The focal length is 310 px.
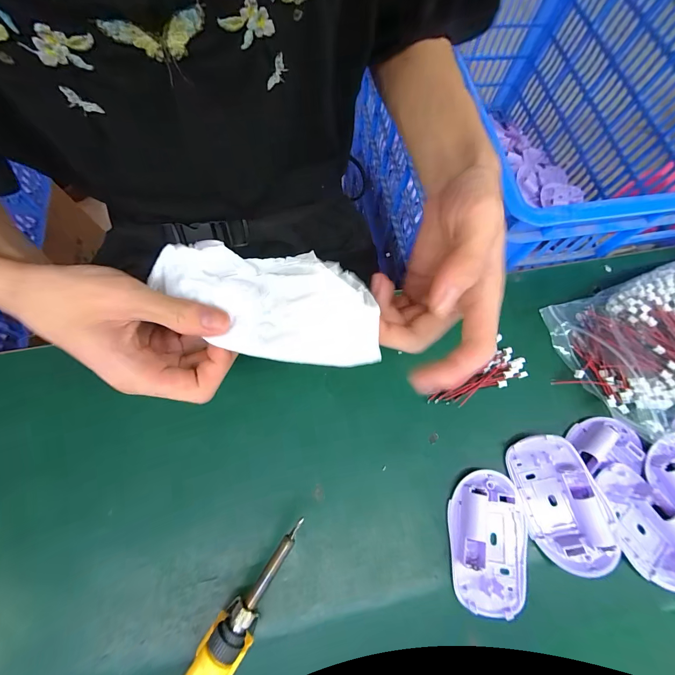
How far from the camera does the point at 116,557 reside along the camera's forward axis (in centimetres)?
23.5

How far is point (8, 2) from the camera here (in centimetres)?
15.6

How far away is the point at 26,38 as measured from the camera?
0.563 feet

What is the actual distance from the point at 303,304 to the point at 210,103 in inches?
6.73

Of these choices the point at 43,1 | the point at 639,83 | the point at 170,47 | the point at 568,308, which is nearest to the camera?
the point at 43,1

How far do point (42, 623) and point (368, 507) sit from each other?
24.1 cm

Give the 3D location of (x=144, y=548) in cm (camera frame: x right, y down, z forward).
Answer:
(-14.6, 15.9, 23.7)

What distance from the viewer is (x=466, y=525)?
0.24 m

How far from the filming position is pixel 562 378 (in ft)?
0.97

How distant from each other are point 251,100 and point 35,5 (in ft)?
0.38

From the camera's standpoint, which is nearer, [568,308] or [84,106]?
[84,106]

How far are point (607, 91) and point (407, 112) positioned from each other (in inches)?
24.08

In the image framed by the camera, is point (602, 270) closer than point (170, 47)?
No

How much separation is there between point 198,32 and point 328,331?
7.80 inches

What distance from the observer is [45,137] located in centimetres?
23.7

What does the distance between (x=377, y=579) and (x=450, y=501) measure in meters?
0.08

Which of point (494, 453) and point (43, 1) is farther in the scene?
point (494, 453)

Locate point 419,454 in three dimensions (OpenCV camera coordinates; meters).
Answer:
(0.070, 0.100, 0.267)

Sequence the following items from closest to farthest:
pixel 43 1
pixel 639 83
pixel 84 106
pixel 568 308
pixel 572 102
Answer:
pixel 43 1 → pixel 84 106 → pixel 568 308 → pixel 639 83 → pixel 572 102

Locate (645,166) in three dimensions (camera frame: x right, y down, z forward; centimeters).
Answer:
(54.1, -30.0, 55.2)

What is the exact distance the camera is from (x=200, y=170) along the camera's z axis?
275 mm

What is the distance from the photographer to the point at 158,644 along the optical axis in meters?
0.21

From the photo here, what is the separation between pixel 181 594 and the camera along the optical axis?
0.23m
